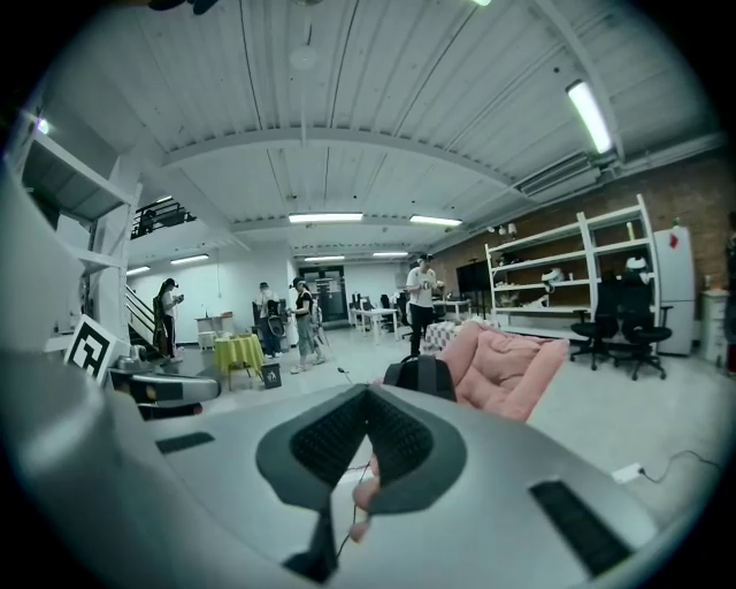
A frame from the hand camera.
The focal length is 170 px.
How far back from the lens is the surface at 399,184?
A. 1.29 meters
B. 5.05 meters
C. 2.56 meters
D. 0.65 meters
C
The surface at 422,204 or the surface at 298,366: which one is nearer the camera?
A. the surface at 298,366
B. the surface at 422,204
A
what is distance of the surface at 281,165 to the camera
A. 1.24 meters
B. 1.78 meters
B
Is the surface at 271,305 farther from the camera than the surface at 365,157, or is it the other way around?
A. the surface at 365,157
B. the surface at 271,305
B
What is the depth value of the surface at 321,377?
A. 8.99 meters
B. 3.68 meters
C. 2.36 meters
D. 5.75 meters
C
